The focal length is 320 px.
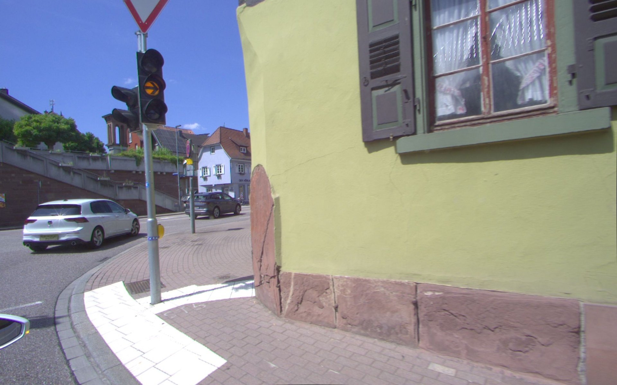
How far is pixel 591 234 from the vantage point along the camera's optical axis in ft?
7.03

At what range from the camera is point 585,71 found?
2070 millimetres

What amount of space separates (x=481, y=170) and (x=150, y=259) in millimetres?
7003

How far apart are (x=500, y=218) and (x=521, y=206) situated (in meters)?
0.16

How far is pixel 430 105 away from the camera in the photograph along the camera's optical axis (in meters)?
2.75

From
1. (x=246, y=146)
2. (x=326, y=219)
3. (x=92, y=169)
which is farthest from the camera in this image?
(x=246, y=146)

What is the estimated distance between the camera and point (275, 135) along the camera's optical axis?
350 centimetres

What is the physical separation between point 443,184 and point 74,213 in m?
9.87

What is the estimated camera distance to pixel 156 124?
4.19m

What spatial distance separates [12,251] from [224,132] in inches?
1395

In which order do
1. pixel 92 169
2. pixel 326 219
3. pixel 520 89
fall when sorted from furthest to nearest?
pixel 92 169 > pixel 326 219 > pixel 520 89

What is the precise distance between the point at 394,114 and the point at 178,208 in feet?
104

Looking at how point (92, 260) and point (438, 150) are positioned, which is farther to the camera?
point (92, 260)

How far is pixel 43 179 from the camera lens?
22.4m

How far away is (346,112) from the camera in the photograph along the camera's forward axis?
306cm

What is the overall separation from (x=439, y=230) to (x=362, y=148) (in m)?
0.98

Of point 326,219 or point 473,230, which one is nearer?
point 473,230

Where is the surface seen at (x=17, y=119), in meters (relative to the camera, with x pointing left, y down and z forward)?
(30.28, -7.94, 32.82)

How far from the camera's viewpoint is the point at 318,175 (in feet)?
10.7

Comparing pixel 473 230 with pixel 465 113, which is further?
pixel 465 113

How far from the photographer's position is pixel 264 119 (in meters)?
3.62

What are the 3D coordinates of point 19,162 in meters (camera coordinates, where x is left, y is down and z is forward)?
(19.42, -2.32, 21.19)

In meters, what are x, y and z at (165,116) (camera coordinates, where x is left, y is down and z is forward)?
(1.89, -1.04, 4.16)
